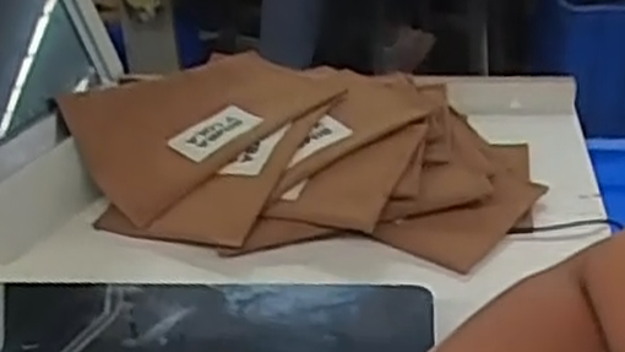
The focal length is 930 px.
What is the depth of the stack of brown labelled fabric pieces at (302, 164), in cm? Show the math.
Endpoints: (79, 152), (543, 186)
Actual size ≈ 32.1 cm
Size in the image = √((543 − 79)² + (186 − 152)²) = 465 px
Depth = focal length × actual size ÷ size in the image = 930 × 32.1 ÷ 465 = 64.2 cm
